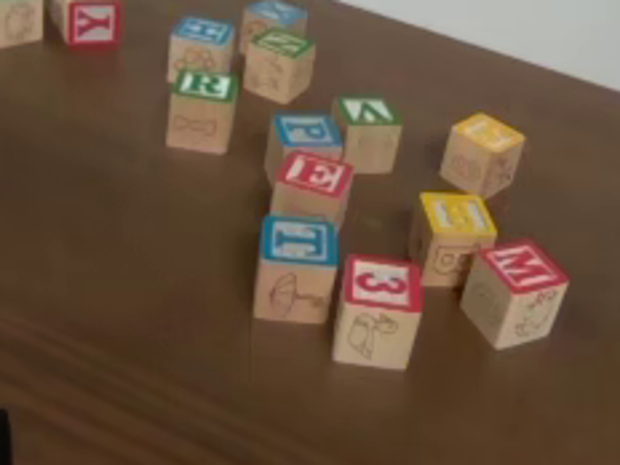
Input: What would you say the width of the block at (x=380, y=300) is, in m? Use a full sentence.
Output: To grasp the block at (x=380, y=300), the gripper must open about 0.029 m.
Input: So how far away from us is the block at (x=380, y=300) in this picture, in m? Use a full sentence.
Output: In camera coordinates, the block at (x=380, y=300) has a depth of 0.329 m.
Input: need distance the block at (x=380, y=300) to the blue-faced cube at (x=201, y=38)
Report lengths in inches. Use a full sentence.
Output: The actual distance between the block at (x=380, y=300) and the blue-faced cube at (x=201, y=38) is close to 8.7 in.
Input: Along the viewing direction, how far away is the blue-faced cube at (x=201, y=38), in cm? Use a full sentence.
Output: The blue-faced cube at (x=201, y=38) has a depth from the camera of 48.6 cm.
